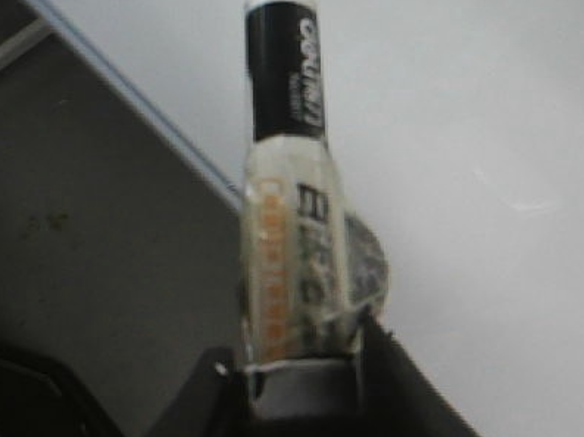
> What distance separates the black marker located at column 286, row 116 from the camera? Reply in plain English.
I'd say 0.128 m.
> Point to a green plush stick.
I don't see any green plush stick in this image.
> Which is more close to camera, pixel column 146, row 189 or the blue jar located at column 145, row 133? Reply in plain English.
I don't see the blue jar anywhere in the frame.
